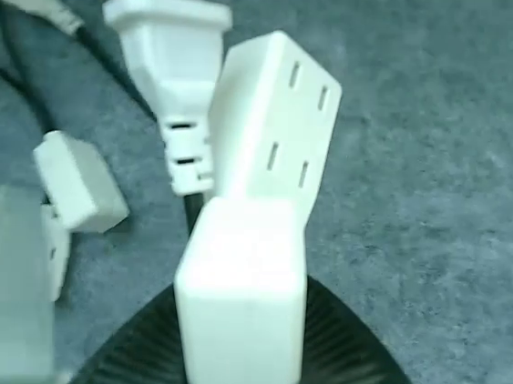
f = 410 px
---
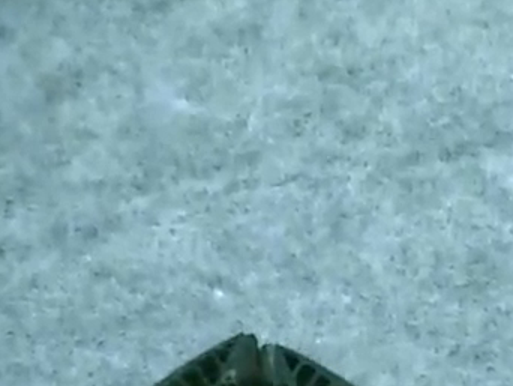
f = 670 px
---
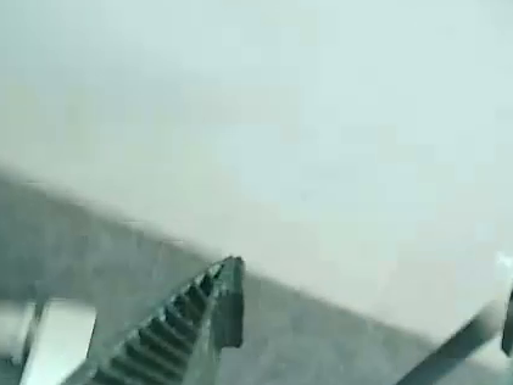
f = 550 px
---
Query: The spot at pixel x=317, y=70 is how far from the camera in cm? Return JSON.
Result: {"result_cm": 23.5}
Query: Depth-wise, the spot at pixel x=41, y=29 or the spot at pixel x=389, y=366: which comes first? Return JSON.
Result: {"result": "spot at pixel x=41, y=29"}
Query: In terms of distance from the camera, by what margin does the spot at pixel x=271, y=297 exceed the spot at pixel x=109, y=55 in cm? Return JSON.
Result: {"result_cm": 7.3}
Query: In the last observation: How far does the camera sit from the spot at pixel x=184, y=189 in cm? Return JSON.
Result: {"result_cm": 29.1}
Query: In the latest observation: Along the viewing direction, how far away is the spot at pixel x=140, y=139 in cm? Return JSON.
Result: {"result_cm": 27.0}
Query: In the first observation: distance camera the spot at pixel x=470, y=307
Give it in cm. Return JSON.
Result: {"result_cm": 19.6}
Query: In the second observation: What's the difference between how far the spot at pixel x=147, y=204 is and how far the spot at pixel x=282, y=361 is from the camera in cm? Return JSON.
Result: {"result_cm": 3.0}
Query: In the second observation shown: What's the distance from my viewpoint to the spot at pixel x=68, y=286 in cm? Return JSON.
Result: {"result_cm": 14.3}
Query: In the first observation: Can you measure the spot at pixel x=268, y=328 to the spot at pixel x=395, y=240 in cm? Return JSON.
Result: {"result_cm": 13.9}
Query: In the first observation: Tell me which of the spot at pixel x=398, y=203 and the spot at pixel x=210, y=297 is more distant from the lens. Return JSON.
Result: {"result": "spot at pixel x=398, y=203"}
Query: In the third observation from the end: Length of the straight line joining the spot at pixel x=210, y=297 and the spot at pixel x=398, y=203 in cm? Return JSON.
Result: {"result_cm": 14.4}
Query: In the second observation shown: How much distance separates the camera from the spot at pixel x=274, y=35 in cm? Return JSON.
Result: {"result_cm": 15.0}
